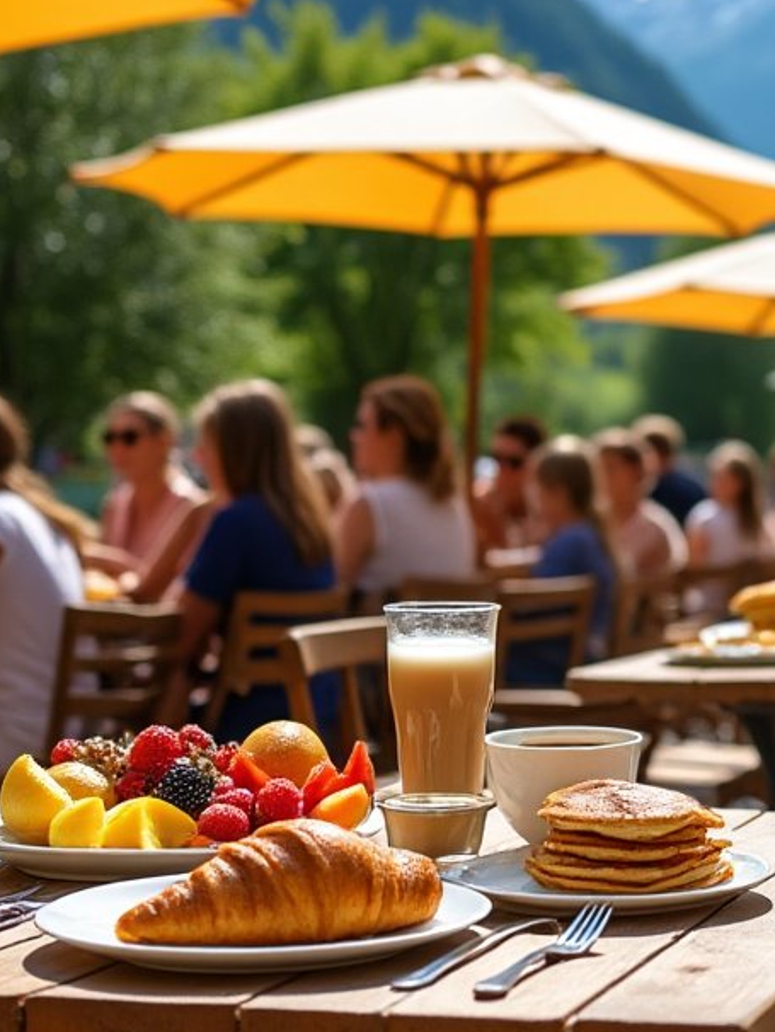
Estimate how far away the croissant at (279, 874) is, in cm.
172.8
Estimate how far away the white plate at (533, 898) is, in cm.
197.1
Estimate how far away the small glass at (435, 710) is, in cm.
225.0
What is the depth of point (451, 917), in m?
1.72
